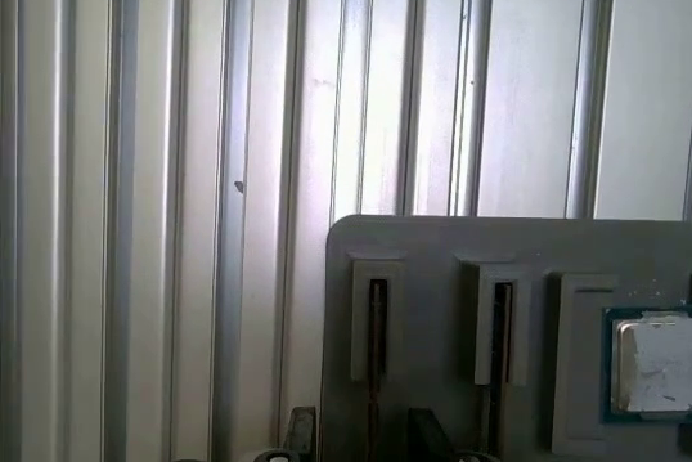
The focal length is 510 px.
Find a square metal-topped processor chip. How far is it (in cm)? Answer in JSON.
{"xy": [666, 368], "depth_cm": 15.3}
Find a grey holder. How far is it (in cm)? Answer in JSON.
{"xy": [454, 246], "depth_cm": 16.3}
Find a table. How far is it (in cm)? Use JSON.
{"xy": [70, 228], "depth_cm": 17.7}
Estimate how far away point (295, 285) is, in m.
0.175
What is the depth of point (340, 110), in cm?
17.0
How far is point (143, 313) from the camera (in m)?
0.178
